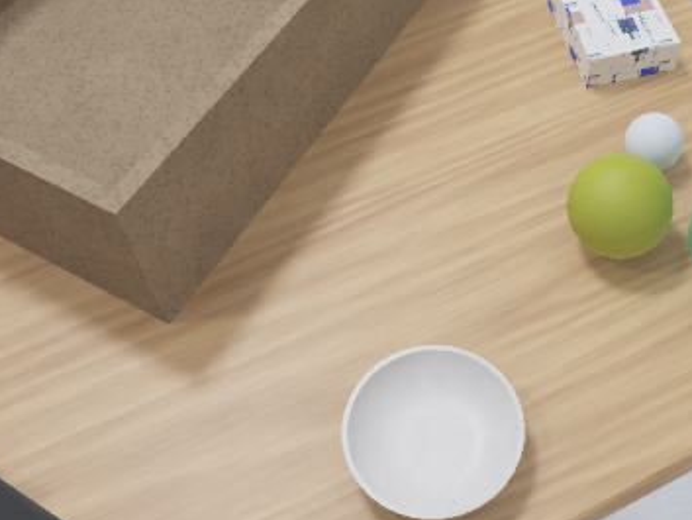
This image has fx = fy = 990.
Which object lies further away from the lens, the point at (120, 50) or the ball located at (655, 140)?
The point at (120, 50)
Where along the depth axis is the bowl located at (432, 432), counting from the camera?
~57.8 cm
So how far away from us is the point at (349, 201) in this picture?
~67.6 cm
